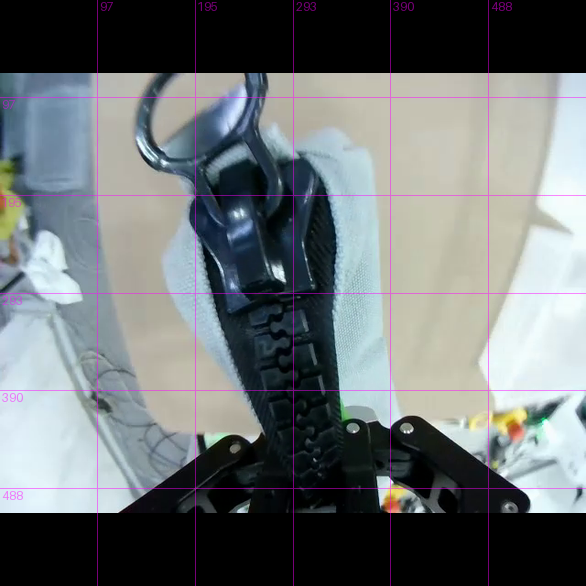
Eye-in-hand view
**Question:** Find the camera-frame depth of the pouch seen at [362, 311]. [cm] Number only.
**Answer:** 12.7

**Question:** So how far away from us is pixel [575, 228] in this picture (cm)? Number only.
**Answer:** 28.8

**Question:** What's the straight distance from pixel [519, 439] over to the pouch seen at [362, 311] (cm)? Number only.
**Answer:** 73.8

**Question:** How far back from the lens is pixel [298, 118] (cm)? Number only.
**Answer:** 23.0

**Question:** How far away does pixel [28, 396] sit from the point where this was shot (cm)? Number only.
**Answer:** 107.7

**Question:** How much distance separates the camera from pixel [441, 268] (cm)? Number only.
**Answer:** 30.8

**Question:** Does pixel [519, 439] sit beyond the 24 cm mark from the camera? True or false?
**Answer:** true

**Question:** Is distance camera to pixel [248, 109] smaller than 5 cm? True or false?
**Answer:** false

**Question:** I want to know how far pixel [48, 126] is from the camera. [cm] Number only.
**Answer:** 87.8

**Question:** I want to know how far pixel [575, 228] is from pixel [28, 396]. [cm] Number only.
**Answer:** 177.5

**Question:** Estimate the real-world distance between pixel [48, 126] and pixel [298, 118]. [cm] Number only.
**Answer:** 124.3

